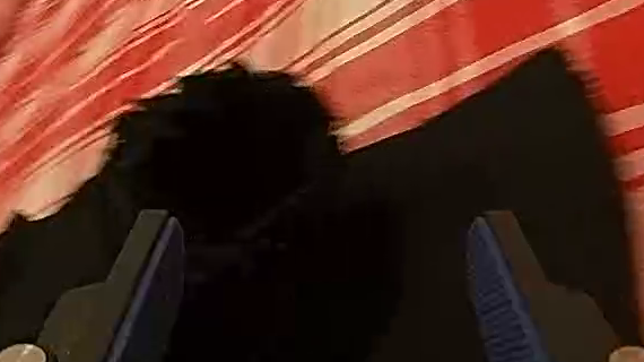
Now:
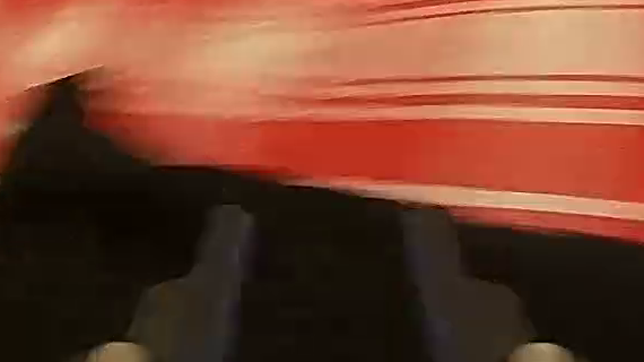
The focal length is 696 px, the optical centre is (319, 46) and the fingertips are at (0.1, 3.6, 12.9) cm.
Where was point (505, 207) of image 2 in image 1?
[375, 123]
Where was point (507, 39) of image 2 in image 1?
out of view
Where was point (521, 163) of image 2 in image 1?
[379, 82]
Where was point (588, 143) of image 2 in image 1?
[427, 35]
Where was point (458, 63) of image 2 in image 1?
[321, 30]
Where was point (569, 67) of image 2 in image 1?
out of view
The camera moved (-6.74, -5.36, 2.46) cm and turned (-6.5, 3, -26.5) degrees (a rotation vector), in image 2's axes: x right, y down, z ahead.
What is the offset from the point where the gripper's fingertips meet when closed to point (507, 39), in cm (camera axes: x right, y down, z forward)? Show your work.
In image 1: out of view, so can't triangulate
Depth ≈ 30.6 cm
Right of the camera ≈ 8.5 cm
Down from the camera ≈ -0.3 cm
From the fingertips = (right, down, depth) - fingertips = (8.5, -0.3, 30.6) - (0.1, 3.6, 12.9) = (8.4, -3.9, 17.7) cm
Between the fingers? no
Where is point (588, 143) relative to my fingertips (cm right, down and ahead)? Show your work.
In image 1: (427, 35)
Lens distortion: too large to triangulate
Depth ≈ 24.3 cm
Right of the camera ≈ 10.0 cm
Down from the camera ≈ 3.6 cm
From the fingertips = (right, down, depth) - fingertips = (10.0, 3.6, 24.3) - (0.1, 3.6, 12.9) = (9.9, 0.0, 11.4) cm
Between the fingers? no
